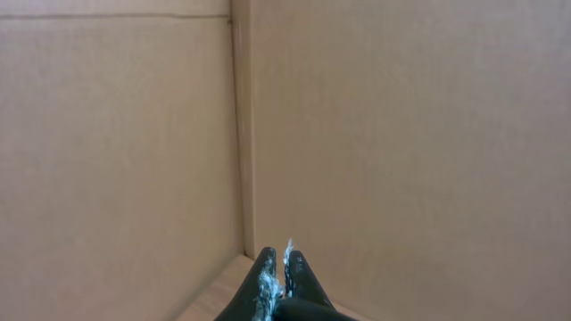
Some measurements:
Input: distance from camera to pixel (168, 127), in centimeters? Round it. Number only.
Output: 56
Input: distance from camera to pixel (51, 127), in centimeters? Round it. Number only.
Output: 39
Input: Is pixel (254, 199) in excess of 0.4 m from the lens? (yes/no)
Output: yes
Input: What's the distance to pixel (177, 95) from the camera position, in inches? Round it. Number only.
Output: 22
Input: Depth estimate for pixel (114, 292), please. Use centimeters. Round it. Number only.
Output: 55
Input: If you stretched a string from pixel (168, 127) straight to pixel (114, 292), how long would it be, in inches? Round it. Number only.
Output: 13
